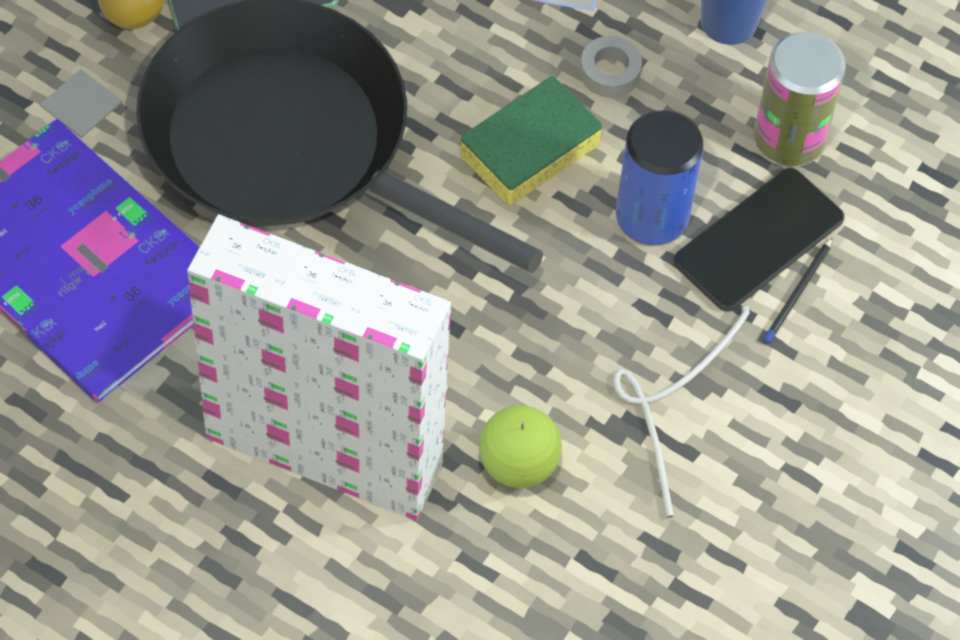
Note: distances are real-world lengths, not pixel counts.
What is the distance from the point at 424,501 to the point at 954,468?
451 mm

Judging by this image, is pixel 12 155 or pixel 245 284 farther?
pixel 12 155

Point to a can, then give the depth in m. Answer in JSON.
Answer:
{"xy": [658, 177], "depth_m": 2.284}

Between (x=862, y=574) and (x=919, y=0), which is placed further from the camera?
(x=919, y=0)

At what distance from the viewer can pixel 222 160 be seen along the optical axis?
7.894ft

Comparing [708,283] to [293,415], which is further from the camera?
[708,283]

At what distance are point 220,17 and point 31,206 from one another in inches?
9.74

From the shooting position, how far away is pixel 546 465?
7.281 ft

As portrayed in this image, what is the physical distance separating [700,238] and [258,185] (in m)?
0.395

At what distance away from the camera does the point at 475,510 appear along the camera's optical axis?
2.246 m

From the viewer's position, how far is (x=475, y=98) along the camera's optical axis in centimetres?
245.4

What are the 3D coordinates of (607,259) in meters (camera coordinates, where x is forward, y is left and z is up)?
(2.374, -0.112, 0.053)

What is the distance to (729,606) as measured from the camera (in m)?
2.211

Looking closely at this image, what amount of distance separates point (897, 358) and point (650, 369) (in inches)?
8.48

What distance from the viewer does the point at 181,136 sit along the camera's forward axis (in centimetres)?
241.7

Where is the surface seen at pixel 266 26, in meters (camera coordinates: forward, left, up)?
(2.458, 0.195, 0.268)

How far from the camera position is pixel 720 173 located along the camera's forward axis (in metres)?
2.423

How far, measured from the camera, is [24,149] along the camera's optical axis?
7.860 ft
